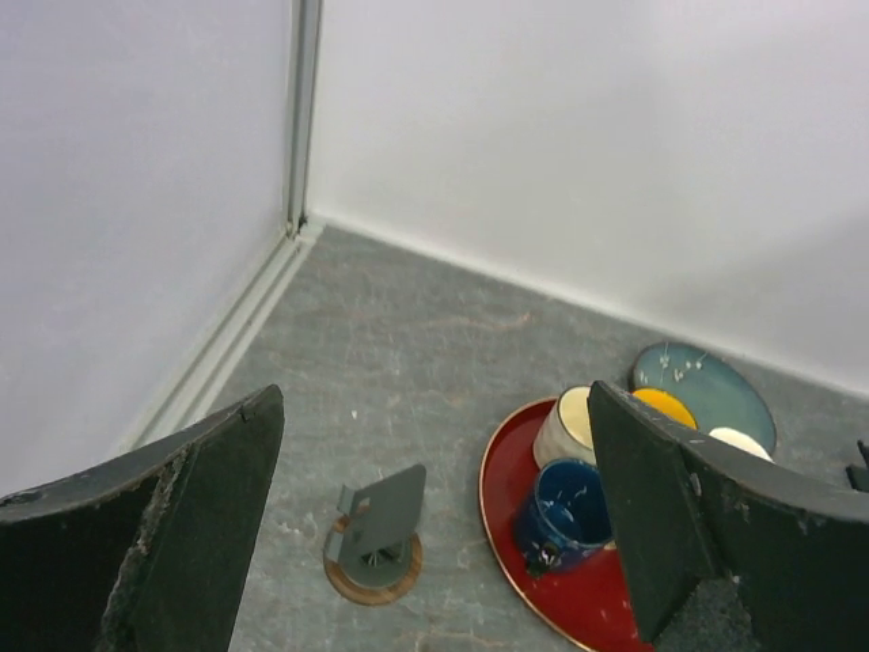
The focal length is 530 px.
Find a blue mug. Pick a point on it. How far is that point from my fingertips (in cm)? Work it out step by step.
Where the fingertips would meet: at (436, 395), depth ≈ 14.9 cm
Blue mug: at (565, 515), depth ≈ 56.6 cm
Ahead = object depth − fingertip depth = 56.6 − 14.9 = 41.7 cm
Right of the fingertips ≈ 13.3 cm
Down from the fingertips ≈ 18.1 cm
Straight-line distance = √(ahead² + right² + down²) = √(41.7² + 13.3² + 18.1²) = 47.4 cm
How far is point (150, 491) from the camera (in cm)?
8.2
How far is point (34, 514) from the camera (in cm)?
6.3
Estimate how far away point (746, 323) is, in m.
0.86
